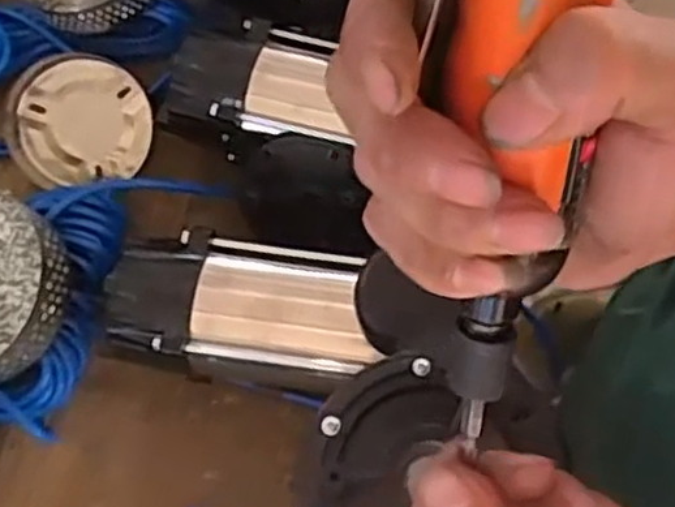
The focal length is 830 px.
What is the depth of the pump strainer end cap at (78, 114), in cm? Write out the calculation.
Edges: (3, 124), (154, 123)
Actual size ≈ 11.7 cm
Size in pixels = √((154 - 3)² + (124 - 123)²) = 151 px
Depth = focal length · actual size / size in pixels = 830 · 11.7 / 151 = 64.3 cm
